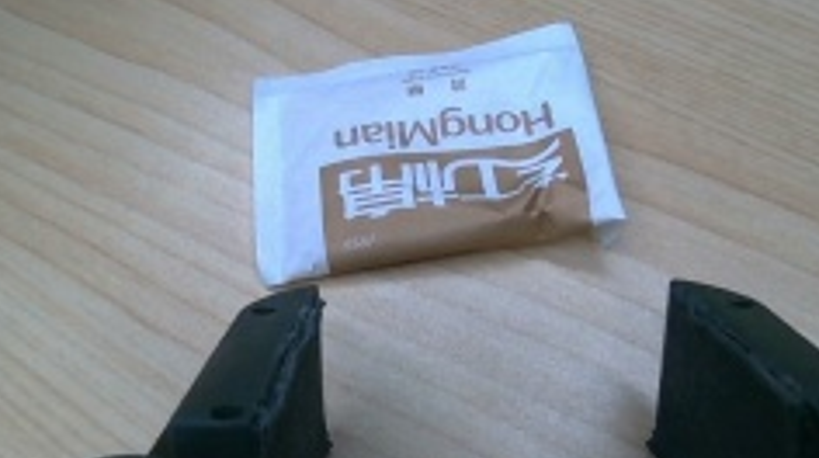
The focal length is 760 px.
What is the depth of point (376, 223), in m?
0.122
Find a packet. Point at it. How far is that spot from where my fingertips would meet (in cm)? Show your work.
Where the fingertips would meet: at (488, 331), depth ≈ 11.2 cm
Packet: at (432, 154), depth ≈ 12.8 cm
Ahead = object depth - fingertip depth = 12.8 - 11.2 = 1.6 cm
Right of the fingertips ≈ -0.8 cm
Down from the fingertips ≈ -2.9 cm
Distance = √(ahead² + right² + down²) = √(1.6² + (-0.8)² + (-2.9)²) = 3.4 cm
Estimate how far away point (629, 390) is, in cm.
11.2
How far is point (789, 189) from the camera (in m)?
0.132
